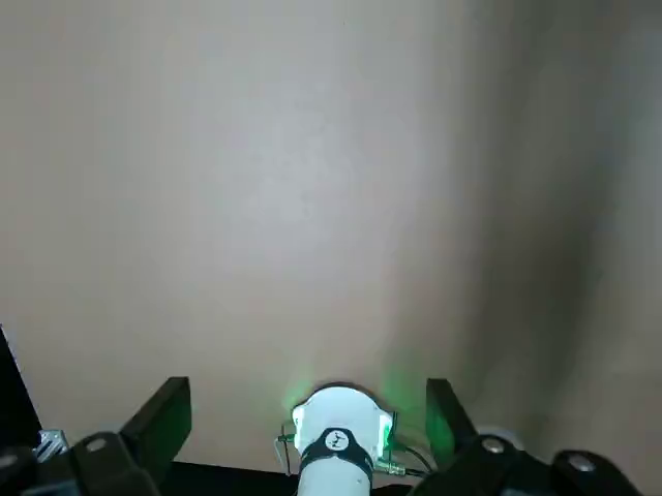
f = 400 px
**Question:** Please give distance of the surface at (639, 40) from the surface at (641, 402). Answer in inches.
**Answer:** approximately 22.9 inches

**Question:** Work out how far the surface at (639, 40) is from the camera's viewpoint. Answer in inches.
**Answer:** approximately 18.9 inches

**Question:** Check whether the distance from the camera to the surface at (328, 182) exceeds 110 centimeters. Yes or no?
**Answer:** no

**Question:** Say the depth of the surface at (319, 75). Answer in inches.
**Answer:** approximately 21.1 inches

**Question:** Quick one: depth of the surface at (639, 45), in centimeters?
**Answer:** approximately 48.4 centimeters

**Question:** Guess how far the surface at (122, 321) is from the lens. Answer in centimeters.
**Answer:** approximately 74.3 centimeters

